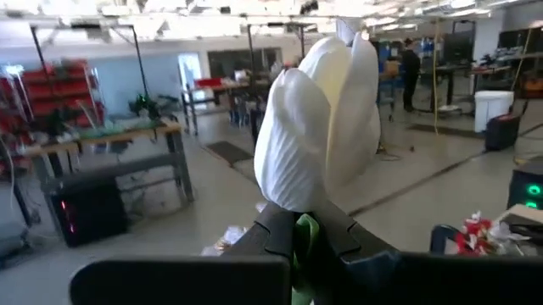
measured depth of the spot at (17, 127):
268.9 cm.
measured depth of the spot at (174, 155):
288.6 cm.
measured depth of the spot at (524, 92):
470.7 cm.
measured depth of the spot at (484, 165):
307.0 cm.
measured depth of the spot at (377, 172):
323.8 cm.
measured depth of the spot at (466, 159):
327.7 cm.
